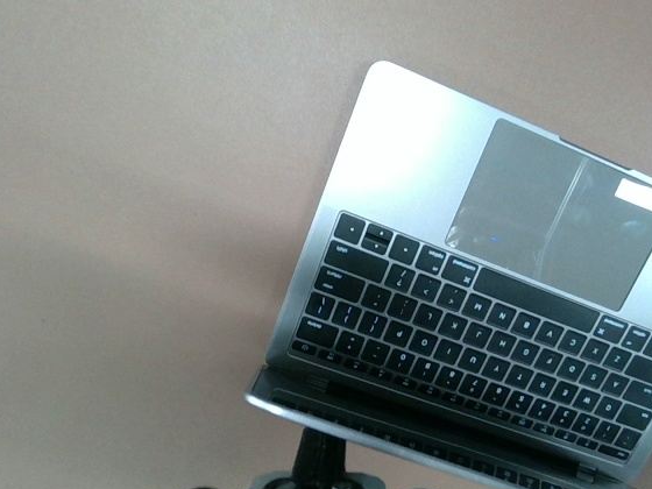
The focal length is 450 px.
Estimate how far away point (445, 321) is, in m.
0.308
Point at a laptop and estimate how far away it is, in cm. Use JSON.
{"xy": [500, 314], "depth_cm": 30.8}
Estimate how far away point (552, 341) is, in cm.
31.5
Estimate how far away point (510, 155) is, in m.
0.282
